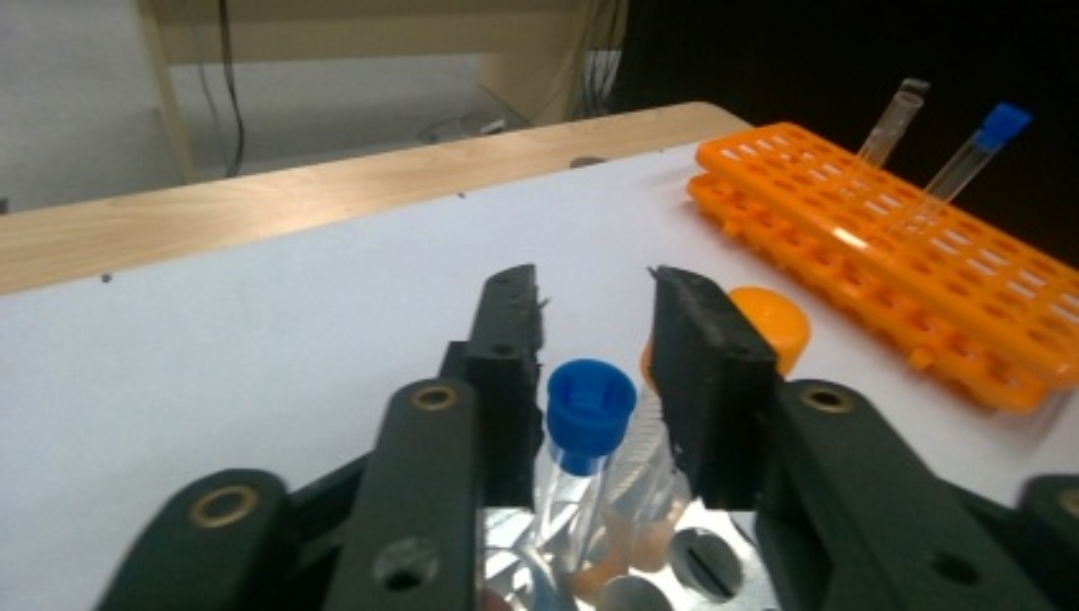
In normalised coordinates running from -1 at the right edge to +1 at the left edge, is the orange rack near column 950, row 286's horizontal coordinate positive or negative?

negative

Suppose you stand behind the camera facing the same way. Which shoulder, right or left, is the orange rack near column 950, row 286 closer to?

right

